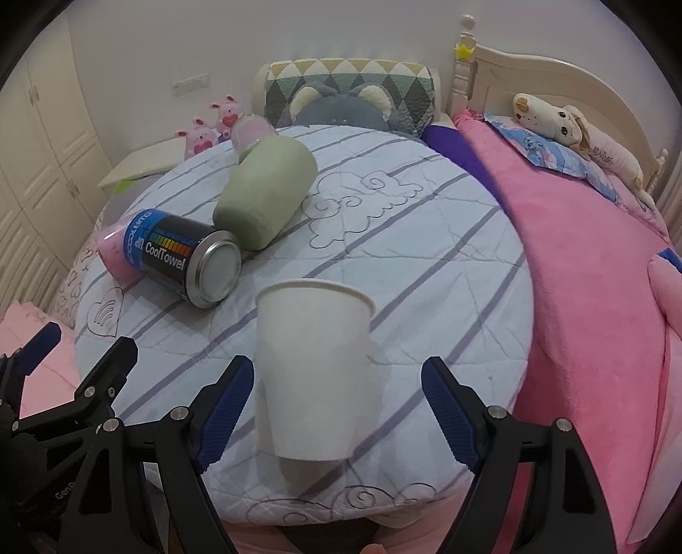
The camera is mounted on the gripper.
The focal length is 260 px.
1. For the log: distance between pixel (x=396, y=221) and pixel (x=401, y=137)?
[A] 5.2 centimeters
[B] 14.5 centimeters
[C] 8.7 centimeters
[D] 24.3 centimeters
D
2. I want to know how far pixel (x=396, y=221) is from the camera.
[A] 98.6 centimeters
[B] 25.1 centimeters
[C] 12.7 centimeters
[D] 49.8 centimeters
B
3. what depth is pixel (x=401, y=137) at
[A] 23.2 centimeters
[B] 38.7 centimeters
B
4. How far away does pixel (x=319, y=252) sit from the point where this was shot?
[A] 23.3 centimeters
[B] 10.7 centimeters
A
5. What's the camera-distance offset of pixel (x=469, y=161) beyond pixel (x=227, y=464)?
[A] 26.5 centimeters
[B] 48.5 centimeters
B
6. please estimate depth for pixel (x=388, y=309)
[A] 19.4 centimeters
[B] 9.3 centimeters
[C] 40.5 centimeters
A
